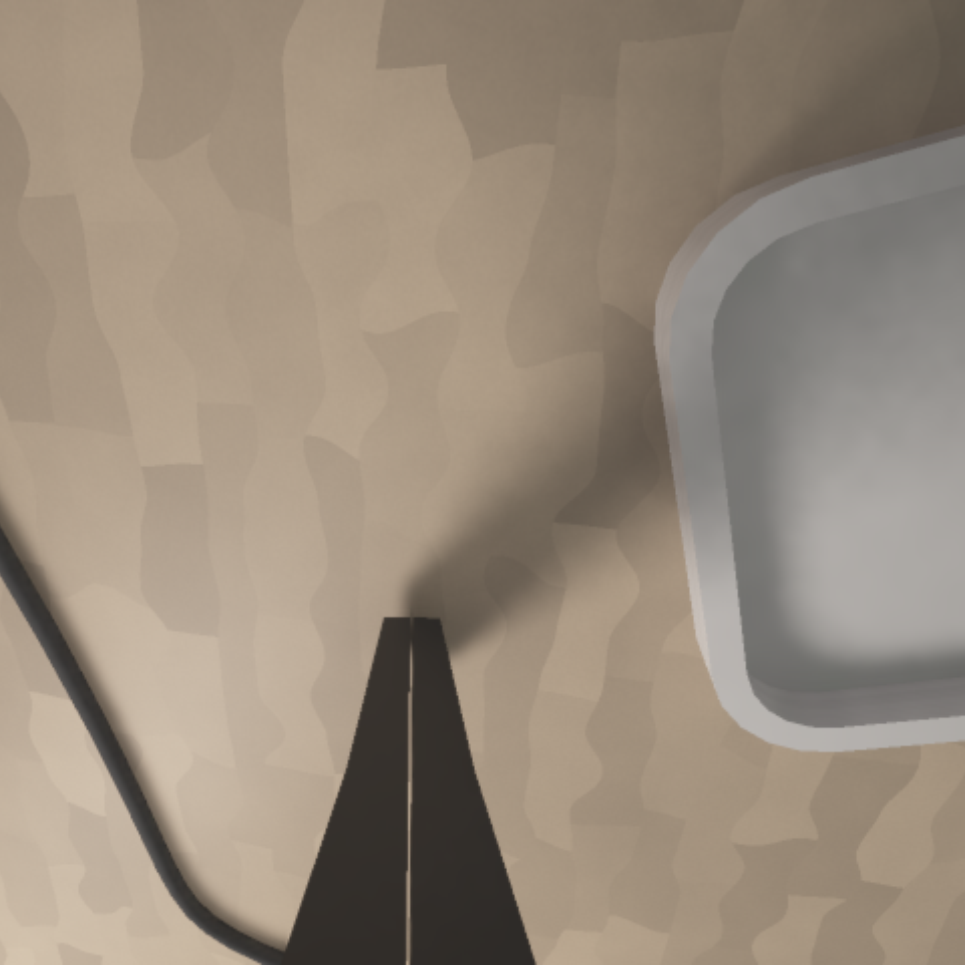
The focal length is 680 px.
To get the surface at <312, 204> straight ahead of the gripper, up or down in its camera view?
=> Up.
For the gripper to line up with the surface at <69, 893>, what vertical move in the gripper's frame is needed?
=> Down by 0.105m.
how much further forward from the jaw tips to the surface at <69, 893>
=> Approximately 0.015m.
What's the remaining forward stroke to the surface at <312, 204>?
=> Approximately 0.006m.
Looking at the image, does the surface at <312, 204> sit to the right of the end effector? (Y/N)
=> N.
